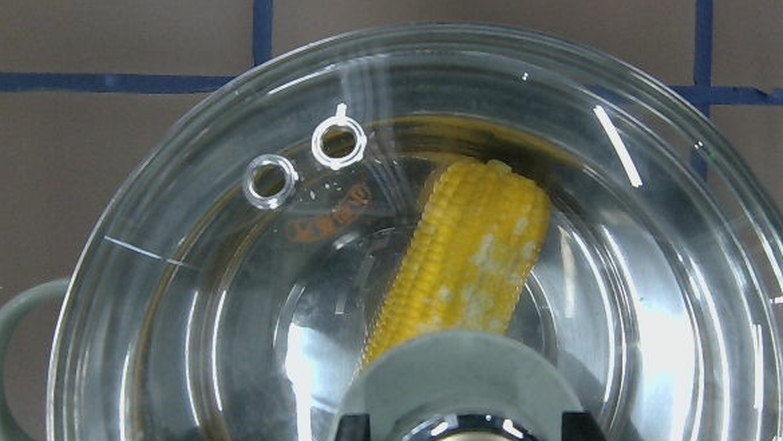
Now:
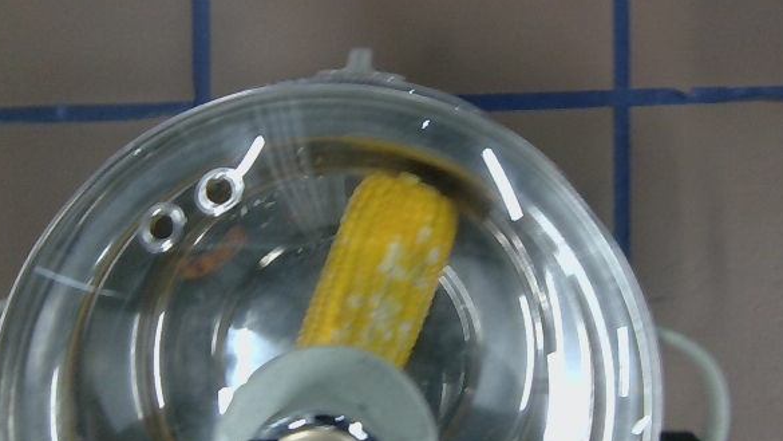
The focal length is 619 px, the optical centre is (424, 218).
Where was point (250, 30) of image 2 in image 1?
[318, 4]
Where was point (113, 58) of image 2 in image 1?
[169, 26]
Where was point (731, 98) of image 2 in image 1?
out of view
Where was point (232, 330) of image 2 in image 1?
[293, 322]
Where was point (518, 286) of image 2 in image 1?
[601, 289]
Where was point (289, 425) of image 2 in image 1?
[431, 431]
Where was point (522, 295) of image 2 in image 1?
[605, 298]
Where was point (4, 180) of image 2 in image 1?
[45, 151]
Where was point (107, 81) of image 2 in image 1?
[162, 50]
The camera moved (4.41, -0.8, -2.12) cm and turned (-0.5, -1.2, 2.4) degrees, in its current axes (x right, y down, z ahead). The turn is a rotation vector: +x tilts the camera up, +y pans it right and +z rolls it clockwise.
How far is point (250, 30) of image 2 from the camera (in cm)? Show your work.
In image 1: (318, 4)
Lens distortion: small
Corrected for the turn = (318, 4) rotated by (0.5, 1.2, -2.4) degrees = (322, 3)
Disparity in x = 322 - 250 = 72 px
Pixels from centre = 322 - 424 = -102 px
Depth = (focal length * move right - pixels from centre * move ahead) / disparity = (619 * 4.41 - (-102) * (-2.12)) / 72 = (2729.79 - 216.24) / 72 = 2513.55 / 72 = 34.9 cm
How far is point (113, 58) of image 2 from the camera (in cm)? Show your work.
In image 1: (169, 26)
Lens distortion: small
Corrected for the turn = (169, 26) rotated by (0.5, 1.2, -2.4) degrees = (176, 32)
Disparity in x = 176 - 113 = 63 px
Pixels from centre = 176 - 424 = -248 px
Depth = (focal length * move right - pixels from centre * move ahead) / disparity = (619 * 4.41 - (-248) * (-2.12)) / 63 = (2729.79 - 525.76) / 63 = 2204.03 / 63 = 35.0 cm
